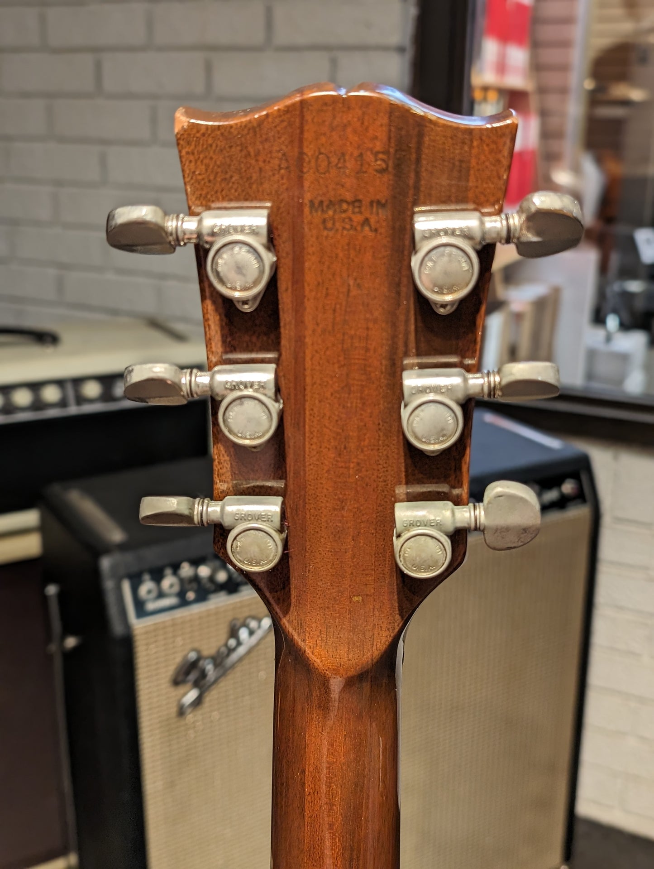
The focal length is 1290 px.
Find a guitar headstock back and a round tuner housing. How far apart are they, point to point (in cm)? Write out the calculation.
Guitar headstock back: at (346, 345), depth ≈ 36.6 cm
Round tuner housing: at (240, 267), depth ≈ 34.1 cm
Offset in the image plane ≈ 3.4 cm
Depth offset = 36.6 - 34.1 = 2.5 cm
Distance = sqrt(offset in the image plane^2 + depth offset^2) = sqrt(3.4^2 + 2.5^2) = 4.2 cm
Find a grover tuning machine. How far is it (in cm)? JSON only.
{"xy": [209, 231], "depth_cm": 34.5}
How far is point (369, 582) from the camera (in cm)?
39.1
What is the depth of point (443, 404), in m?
0.354
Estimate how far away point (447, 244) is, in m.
0.339
